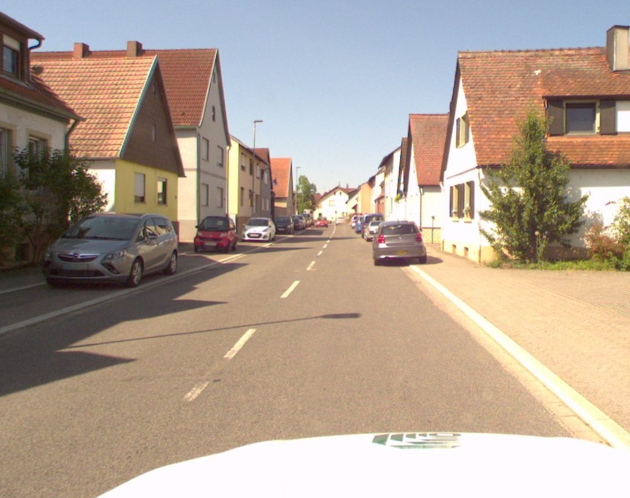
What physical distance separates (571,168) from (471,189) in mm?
3639

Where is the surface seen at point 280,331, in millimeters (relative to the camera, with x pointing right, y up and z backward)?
(-397, -1085, -7565)

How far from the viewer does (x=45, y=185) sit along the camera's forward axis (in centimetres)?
1564

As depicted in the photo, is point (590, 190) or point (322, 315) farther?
point (590, 190)

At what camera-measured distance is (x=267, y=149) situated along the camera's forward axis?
61.9 m

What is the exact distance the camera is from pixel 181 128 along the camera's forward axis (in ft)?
108

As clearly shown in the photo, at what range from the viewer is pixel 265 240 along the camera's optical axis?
1389 inches

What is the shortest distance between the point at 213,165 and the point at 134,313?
92.2ft

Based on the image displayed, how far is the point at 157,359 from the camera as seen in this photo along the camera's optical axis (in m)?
6.32

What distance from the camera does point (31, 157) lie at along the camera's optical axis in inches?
617

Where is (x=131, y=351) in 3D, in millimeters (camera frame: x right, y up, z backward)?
(-2040, -1149, -6842)

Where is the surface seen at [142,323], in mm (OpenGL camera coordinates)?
(-2438, -1061, -8671)

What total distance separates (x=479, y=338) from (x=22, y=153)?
14503 mm

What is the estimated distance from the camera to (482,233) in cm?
1709

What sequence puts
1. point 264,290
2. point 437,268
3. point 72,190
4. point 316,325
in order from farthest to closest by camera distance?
point 72,190, point 437,268, point 264,290, point 316,325

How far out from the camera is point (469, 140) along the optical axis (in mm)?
18800

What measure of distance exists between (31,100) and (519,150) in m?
13.8

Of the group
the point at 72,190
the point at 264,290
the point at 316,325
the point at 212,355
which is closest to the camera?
the point at 212,355

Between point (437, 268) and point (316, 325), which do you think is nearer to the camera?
point (316, 325)

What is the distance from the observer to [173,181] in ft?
94.4

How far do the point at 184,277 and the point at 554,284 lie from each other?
9400 mm

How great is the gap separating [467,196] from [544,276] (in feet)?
24.9

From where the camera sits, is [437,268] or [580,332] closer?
[580,332]
